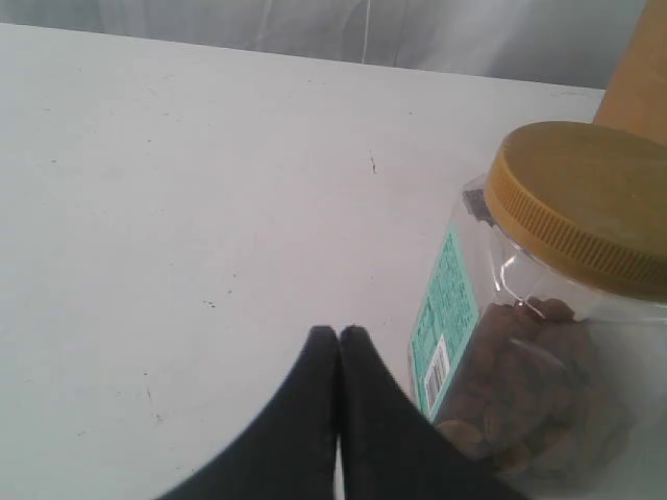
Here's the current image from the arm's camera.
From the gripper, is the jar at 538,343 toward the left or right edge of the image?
Right.
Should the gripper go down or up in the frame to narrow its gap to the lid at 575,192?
Up.
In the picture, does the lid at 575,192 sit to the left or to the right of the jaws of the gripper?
Right.
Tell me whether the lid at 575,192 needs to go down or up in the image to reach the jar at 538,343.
Down.
